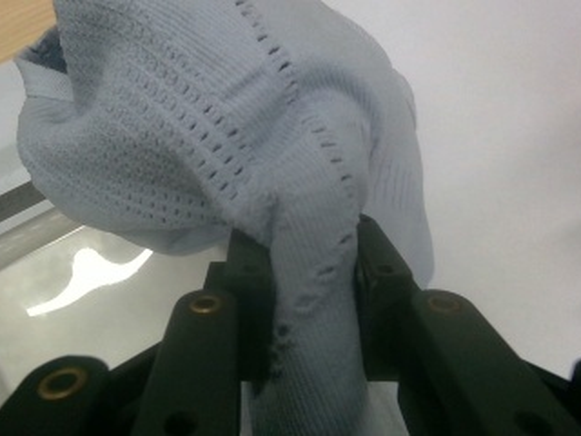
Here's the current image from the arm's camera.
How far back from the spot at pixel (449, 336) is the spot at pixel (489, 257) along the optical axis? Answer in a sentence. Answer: From the camera, the spot at pixel (489, 257) is more distant than the spot at pixel (449, 336) by 30.0 cm.
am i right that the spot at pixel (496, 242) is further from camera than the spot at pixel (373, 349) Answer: Yes.
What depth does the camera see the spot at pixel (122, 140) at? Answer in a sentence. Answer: The spot at pixel (122, 140) sits 9.3 cm from the camera.
